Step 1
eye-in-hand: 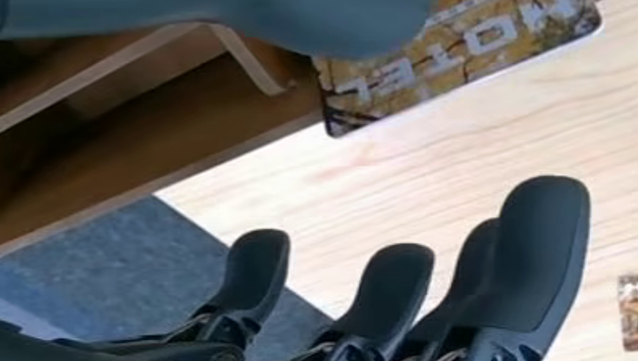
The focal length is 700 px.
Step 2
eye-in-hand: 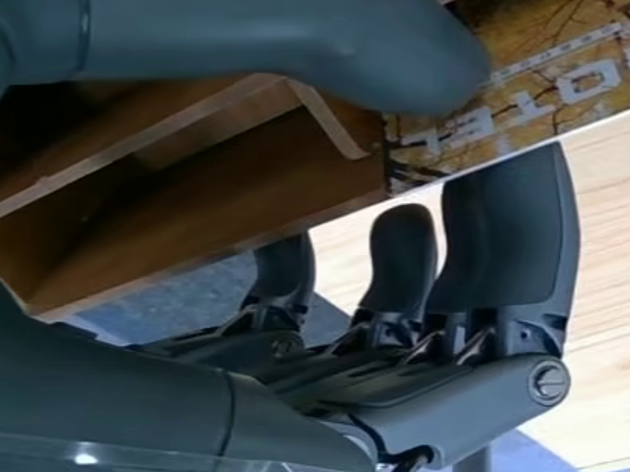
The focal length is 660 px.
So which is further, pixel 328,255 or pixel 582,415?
pixel 582,415
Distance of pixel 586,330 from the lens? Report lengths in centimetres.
33.6
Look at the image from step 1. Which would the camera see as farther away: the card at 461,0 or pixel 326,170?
pixel 326,170
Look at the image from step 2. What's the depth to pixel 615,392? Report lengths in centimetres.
37.7
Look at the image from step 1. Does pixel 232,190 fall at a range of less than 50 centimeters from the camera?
Yes.
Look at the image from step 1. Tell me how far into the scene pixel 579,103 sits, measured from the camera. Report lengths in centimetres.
29.5
